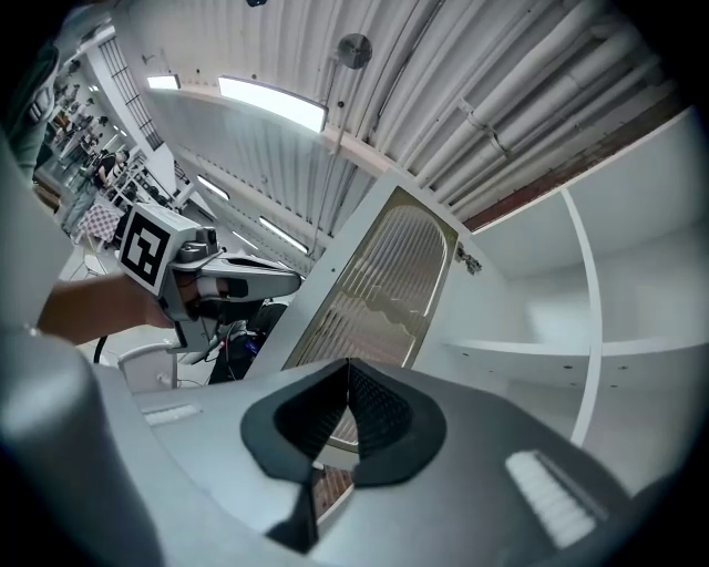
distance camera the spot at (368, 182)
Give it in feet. 5.6
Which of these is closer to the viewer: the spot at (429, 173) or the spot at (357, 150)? spot at (429, 173)
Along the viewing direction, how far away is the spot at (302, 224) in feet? 10.3
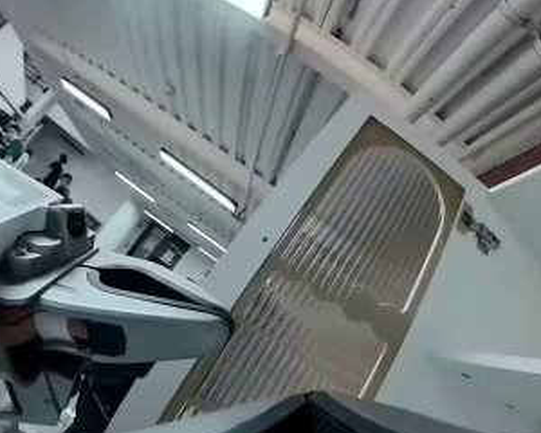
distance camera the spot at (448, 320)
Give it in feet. 1.1
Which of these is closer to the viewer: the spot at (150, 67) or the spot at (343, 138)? spot at (343, 138)
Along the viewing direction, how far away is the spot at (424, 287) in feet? 1.1
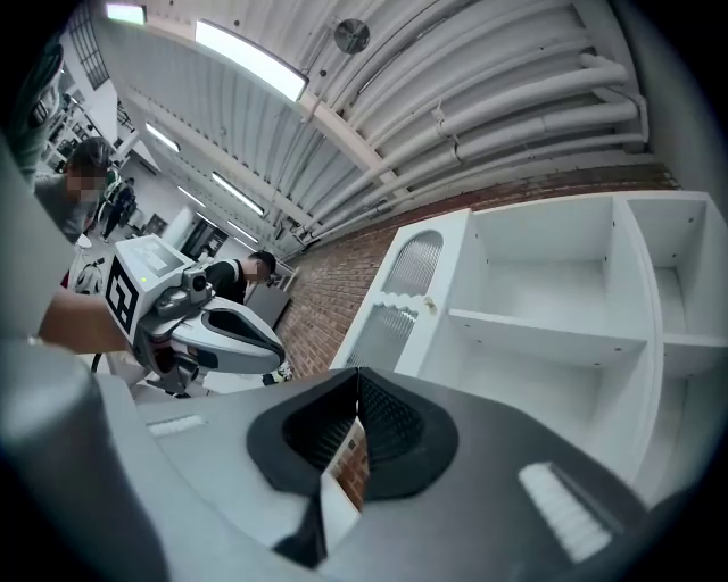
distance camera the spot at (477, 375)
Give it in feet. 1.4
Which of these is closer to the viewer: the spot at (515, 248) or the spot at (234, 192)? spot at (515, 248)
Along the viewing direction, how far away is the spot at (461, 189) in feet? 3.4
